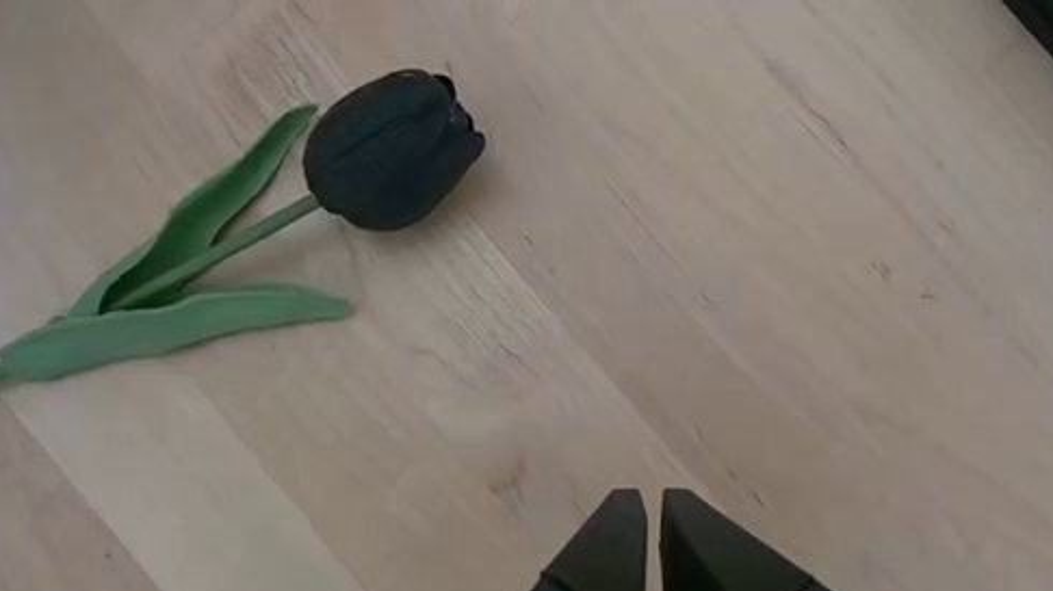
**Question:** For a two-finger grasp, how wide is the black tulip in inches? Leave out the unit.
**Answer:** 1.7

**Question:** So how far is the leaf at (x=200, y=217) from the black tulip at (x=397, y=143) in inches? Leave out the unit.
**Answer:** 2.7

